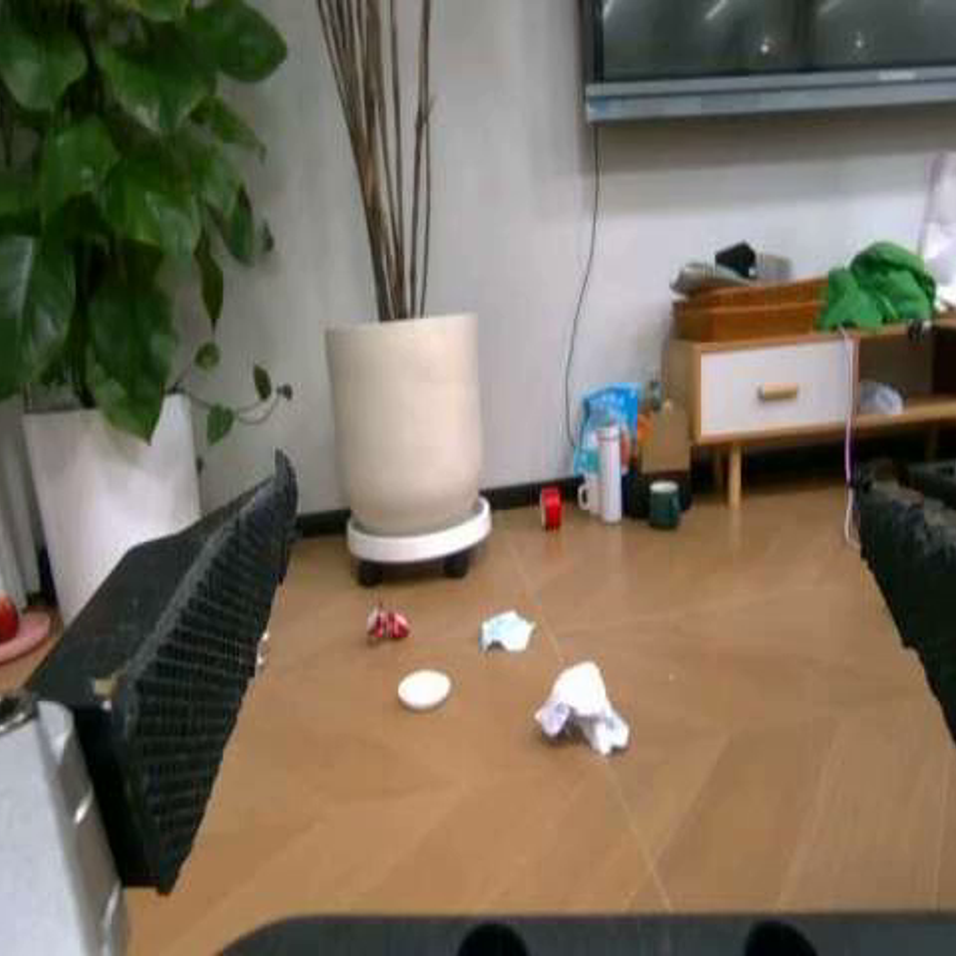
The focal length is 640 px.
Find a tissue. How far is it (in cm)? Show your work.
Position in the image: (578, 702)
Opposite edges: (546, 734), (608, 702)
Span in the image = sqrt((608 - 546)**2 + (734 - 702)**2) = 70 px
Real span ~ 10.4 cm
Depth = focal length * real span / span in the image = 640 * 10.4 / 70 = 95.1 cm
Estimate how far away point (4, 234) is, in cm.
132.5
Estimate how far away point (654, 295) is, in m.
2.143
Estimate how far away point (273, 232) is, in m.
1.974
